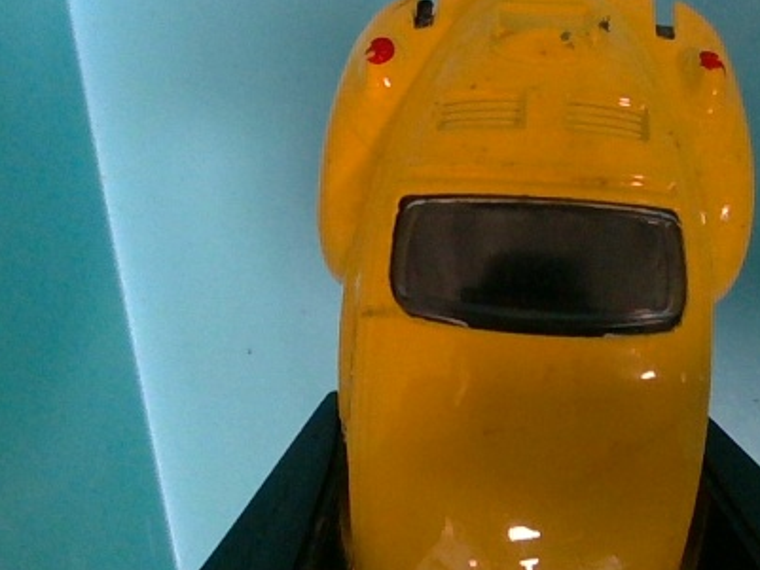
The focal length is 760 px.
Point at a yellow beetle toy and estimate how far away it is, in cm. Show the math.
Pixel: (527, 343)
Opposite edges: (340, 327), (713, 327)
Size in pixels = 713 - 340 = 373 px
Real size ≈ 3.5 cm
Depth = focal length * real size / size in pixels = 760 * 3.5 / 373 = 7.1 cm
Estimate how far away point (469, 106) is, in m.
0.071
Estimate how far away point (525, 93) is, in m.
0.071
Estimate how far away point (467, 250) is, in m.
0.069
